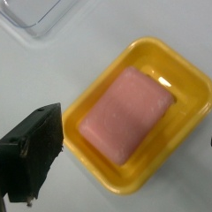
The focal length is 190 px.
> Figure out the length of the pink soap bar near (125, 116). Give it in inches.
3.0 inches.
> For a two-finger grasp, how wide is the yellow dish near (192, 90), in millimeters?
126 millimeters.
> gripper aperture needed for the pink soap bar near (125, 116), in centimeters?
5.0 centimeters.
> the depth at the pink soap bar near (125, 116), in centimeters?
15.9 centimeters.
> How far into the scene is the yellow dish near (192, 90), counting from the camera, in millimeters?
179 millimeters.
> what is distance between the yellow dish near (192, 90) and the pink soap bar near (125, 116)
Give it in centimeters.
7.0 centimeters.
